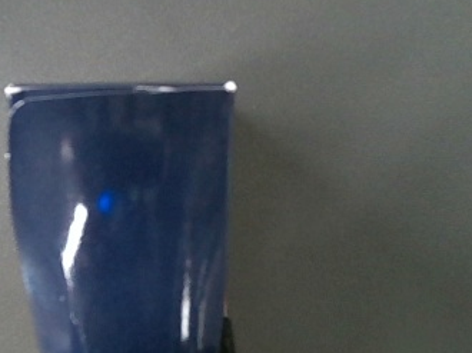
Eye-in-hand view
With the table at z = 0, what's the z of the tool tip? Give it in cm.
5.9 cm

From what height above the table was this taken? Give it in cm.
21.9 cm

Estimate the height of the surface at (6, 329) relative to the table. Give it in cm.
0.0 cm

